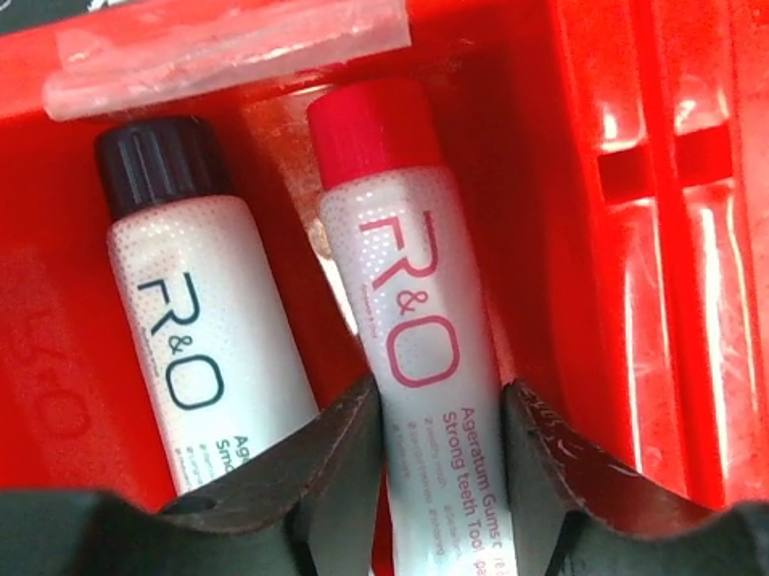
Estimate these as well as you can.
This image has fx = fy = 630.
the red cap grasp width (cm): 2.5
